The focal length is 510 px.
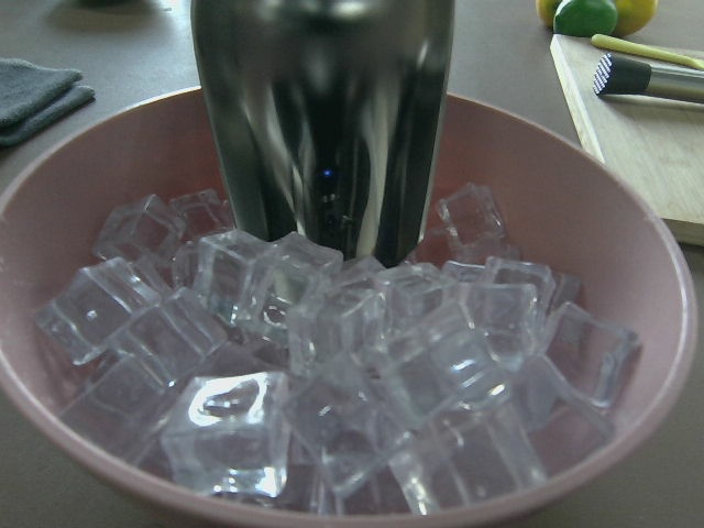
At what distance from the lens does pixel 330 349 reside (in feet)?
0.48

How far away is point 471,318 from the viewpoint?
15.6cm

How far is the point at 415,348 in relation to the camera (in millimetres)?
142

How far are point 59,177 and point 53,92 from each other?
0.28 meters

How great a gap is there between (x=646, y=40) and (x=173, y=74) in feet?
1.74

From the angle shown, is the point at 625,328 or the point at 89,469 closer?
the point at 89,469

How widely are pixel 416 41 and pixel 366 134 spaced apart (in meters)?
0.03

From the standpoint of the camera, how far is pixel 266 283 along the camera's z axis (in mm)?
160

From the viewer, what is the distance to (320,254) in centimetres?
16.6

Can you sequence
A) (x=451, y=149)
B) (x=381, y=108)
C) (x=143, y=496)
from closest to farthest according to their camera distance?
(x=143, y=496) → (x=381, y=108) → (x=451, y=149)

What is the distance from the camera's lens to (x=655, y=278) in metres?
0.16

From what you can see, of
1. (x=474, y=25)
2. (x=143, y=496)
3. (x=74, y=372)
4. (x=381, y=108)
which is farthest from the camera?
(x=474, y=25)

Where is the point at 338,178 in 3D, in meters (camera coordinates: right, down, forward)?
(-0.005, -0.031, 0.177)

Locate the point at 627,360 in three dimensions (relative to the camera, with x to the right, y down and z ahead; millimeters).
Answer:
(81, 28, 151)

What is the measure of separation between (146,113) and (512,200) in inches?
6.11

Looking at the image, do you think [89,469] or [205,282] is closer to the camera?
[89,469]

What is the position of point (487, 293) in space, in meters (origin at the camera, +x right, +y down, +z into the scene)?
(0.043, 0.008, 0.165)

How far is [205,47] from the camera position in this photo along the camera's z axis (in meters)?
0.17

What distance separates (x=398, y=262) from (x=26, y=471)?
159mm

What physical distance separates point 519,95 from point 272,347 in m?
0.40

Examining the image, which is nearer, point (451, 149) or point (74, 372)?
point (74, 372)

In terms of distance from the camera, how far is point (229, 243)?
169mm

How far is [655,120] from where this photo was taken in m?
0.40
